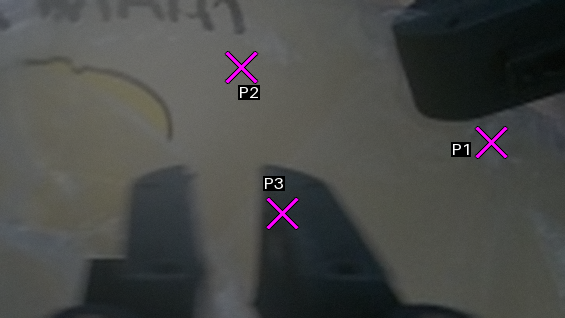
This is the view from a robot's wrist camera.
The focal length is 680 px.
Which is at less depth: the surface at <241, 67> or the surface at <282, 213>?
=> surface at <282, 213>
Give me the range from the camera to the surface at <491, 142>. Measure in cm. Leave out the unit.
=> 18.0
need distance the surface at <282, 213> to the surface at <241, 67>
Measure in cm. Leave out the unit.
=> 9.4
